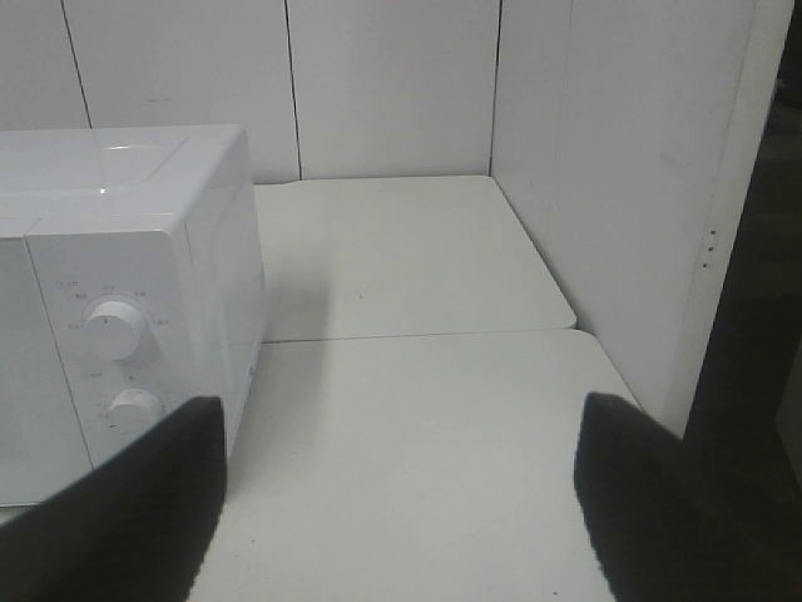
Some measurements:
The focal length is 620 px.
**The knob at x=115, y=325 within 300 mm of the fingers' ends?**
no

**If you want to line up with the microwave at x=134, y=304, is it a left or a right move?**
left

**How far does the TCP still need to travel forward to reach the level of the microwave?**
298 mm

